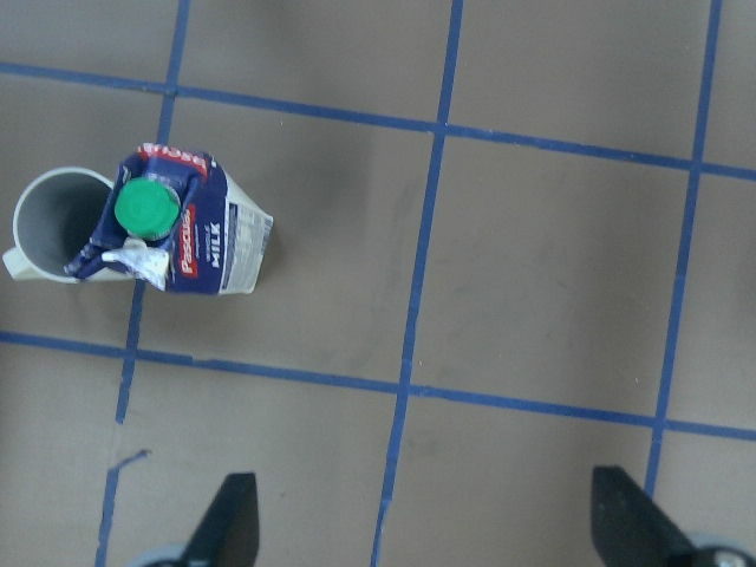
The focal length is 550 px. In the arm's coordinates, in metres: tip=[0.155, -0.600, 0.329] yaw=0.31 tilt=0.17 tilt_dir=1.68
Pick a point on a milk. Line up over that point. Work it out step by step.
Milk: at (190, 230)
Going straight down, the gripper lands at: (384, 368)
Offset right in the image ≈ -0.115 m
Offset up in the image ≈ 0.100 m
Image right, in the arm's axes = (cos(yaw), sin(yaw)) = (cos(0.31), sin(0.31)) = (0.952, 0.305)
Image up, in the arm's axes = (-sin(yaw), cos(yaw)) = (-0.305, 0.952)
Move = offset right × image right + offset up × image up = -0.115 × (0.952, 0.305) + 0.100 × (-0.305, 0.952) = (-0.140, 0.060) m
Target = tip + move = (0.155, -0.600) + (-0.140, 0.060) = (0.015, -0.540) m
Length of the move = √((-0.140)² + 0.060²) = 0.152 m
Lined up to begin with (within 0.02 m)? 0.152 ≥ 0.02, so no
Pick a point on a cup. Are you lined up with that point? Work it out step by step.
Cup: at (54, 223)
Going straight down, the gripper lands at: (384, 368)
Offset right in the image ≈ -0.253 m
Offset up in the image ≈ 0.125 m
Image right, in the arm's axes = (cos(yaw), sin(yaw)) = (cos(0.31), sin(0.31)) = (0.952, 0.305)
Image up, in the arm's axes = (-sin(yaw), cos(yaw)) = (-0.305, 0.952)
Move = offset right × image right + offset up × image up = -0.253 × (0.952, 0.305) + 0.125 × (-0.305, 0.952) = (-0.279, 0.042) m
Target = tip + move = (0.155, -0.600) + (-0.279, 0.042) = (-0.124, -0.558) m
Length of the move = √((-0.279)² + 0.042²) = 0.282 m
Lined up (within 0.02 m)? 0.282 ≥ 0.02, so no
